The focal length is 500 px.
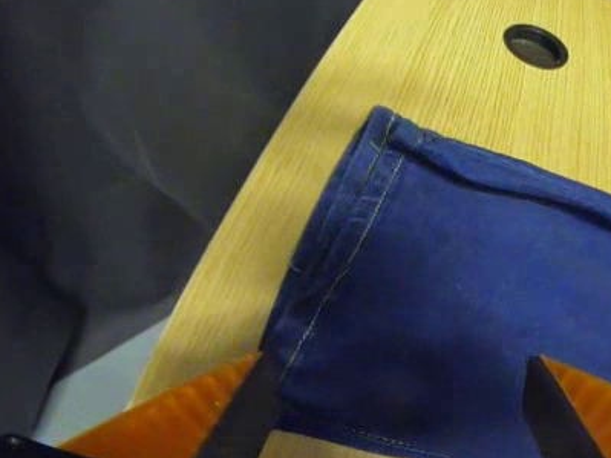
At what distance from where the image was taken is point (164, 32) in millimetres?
469

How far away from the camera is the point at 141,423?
0.108m

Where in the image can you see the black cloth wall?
[37, 63]

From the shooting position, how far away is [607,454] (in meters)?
0.081

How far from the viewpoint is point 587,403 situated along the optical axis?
10.4 centimetres
